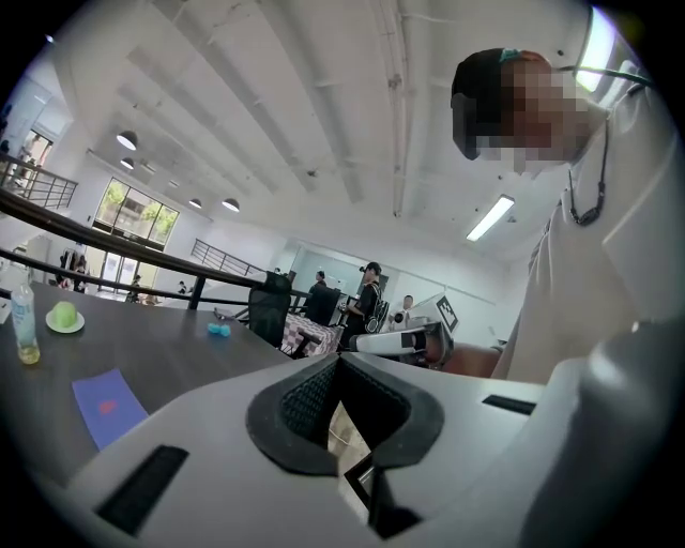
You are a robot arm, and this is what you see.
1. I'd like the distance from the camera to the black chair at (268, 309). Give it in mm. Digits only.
1276
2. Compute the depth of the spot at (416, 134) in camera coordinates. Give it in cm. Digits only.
155.5
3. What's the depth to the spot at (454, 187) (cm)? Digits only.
212.8
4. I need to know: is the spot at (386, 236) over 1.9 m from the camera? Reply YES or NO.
YES
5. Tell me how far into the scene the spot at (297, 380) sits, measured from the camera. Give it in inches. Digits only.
2.7
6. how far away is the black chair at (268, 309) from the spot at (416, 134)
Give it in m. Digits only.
2.611
